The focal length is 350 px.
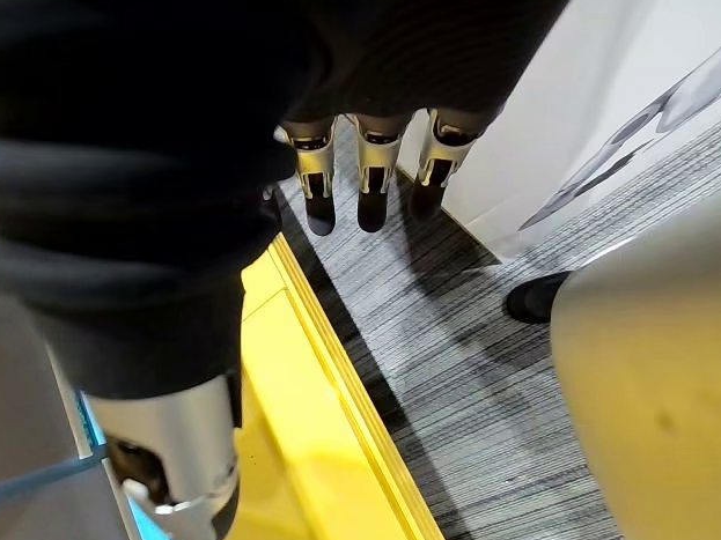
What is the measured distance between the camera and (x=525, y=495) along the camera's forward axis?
0.519m

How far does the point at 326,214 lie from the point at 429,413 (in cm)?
52.9

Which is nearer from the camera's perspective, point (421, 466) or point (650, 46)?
point (650, 46)

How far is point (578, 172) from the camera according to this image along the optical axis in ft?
0.933

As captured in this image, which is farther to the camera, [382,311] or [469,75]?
[382,311]

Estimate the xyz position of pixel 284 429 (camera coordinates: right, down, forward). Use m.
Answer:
(-0.106, 0.222, 0.465)

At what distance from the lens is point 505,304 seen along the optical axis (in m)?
0.541

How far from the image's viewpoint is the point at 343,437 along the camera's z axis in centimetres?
42.6

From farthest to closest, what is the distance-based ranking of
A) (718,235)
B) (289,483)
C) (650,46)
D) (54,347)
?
(289,483) → (650,46) → (718,235) → (54,347)

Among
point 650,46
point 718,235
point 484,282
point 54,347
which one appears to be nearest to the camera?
point 54,347

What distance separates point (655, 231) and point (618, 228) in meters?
0.407

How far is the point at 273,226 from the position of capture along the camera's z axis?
62 mm

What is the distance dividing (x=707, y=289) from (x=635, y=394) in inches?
1.74

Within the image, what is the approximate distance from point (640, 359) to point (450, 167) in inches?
3.83

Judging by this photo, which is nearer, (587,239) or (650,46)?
(650,46)

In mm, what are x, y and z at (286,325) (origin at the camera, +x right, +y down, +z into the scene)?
(-102, 77, 469)

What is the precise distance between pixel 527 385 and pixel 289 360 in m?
0.358

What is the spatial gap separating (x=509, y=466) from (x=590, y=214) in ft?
1.297

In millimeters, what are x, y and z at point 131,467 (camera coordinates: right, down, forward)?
(-44, 38, 62)

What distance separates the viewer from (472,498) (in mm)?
553

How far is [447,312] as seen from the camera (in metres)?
0.580

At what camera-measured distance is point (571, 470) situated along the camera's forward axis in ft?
1.625

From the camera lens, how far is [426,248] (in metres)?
0.597
